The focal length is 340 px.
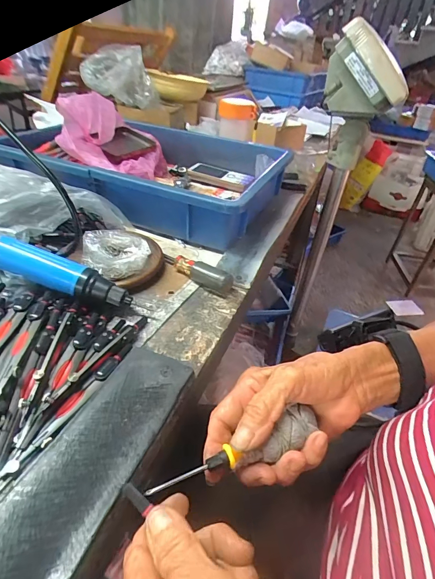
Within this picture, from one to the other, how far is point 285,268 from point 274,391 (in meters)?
1.03

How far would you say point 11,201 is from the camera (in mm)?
388

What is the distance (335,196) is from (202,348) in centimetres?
67.9

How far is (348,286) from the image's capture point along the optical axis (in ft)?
5.48

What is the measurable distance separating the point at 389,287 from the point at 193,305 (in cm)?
160.2

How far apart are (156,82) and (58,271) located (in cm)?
73.8

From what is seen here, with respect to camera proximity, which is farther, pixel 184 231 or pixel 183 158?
pixel 183 158

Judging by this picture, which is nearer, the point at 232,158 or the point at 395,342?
the point at 395,342

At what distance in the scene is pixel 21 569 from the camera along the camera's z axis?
174 millimetres

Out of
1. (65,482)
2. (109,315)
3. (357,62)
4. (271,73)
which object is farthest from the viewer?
(271,73)

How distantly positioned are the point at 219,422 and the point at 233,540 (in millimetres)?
78

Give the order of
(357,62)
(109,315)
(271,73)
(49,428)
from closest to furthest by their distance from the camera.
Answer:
(49,428) → (109,315) → (357,62) → (271,73)

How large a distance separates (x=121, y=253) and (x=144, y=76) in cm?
63.8

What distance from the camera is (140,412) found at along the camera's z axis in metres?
0.25

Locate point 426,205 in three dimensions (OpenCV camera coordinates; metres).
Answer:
(1.219, -0.490, 1.985)

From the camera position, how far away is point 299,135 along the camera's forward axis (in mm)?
830

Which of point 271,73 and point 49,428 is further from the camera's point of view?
point 271,73

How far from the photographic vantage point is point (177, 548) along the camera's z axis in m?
0.16

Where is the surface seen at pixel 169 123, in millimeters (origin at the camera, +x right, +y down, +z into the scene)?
(-126, -437, 894)

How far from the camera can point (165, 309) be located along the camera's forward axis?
1.182 feet

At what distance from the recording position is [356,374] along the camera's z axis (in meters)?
0.25

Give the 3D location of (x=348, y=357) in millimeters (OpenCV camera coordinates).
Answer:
(97, 51, 252)

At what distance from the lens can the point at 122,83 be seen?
0.83 m
